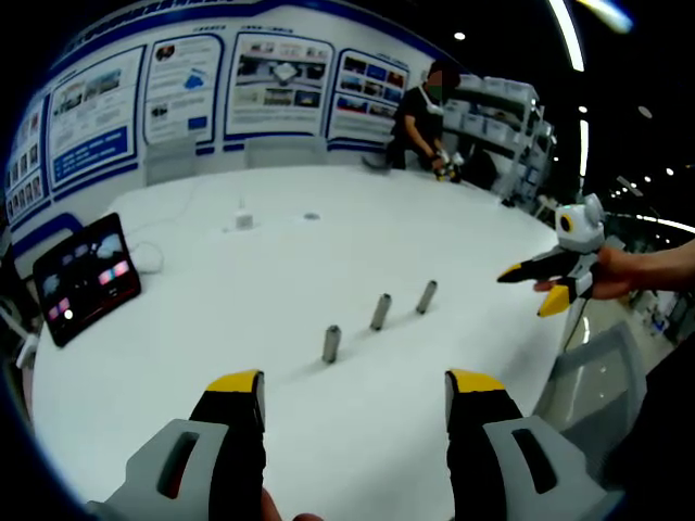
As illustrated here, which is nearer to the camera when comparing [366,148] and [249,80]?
[249,80]

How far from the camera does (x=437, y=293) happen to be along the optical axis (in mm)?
383

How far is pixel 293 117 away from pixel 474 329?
2.199 m

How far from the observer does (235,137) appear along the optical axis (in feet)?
5.253

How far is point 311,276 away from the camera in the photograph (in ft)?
1.212

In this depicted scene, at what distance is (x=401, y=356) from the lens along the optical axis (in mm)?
267

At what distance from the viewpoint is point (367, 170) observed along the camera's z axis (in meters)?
1.144

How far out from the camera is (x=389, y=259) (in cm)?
44.8

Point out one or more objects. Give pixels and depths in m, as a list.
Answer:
- person (418, 113): 1.224 m

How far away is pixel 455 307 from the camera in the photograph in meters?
0.358

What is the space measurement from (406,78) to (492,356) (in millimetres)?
2964

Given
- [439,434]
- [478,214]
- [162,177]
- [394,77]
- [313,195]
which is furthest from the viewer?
[394,77]

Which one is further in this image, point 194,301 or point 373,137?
point 373,137

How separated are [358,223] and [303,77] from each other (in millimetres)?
1944

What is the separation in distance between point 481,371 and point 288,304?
11.26 inches

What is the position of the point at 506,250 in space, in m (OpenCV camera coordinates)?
(0.498, -0.050, 0.619)

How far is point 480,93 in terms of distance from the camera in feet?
5.388

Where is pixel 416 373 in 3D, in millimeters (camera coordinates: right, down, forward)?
(78, 130, 249)
